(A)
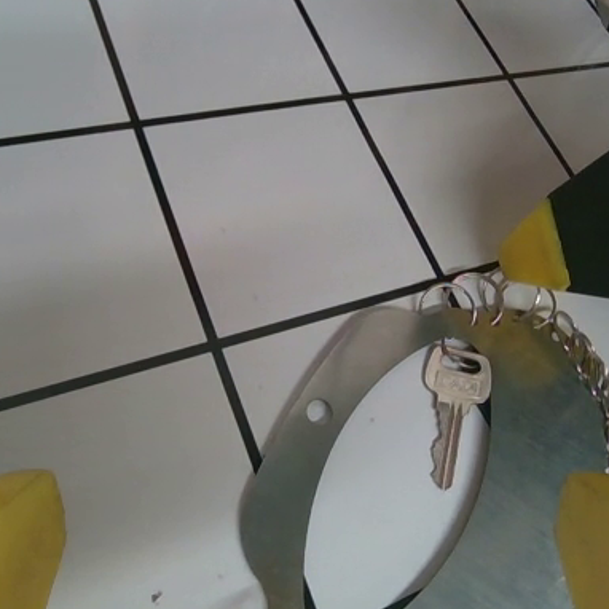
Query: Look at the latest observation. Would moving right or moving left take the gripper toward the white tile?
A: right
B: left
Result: B
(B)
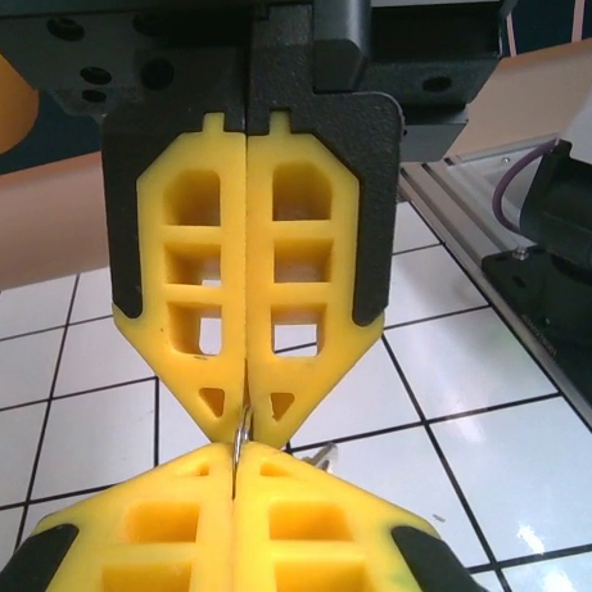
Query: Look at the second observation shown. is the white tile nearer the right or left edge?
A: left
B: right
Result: B
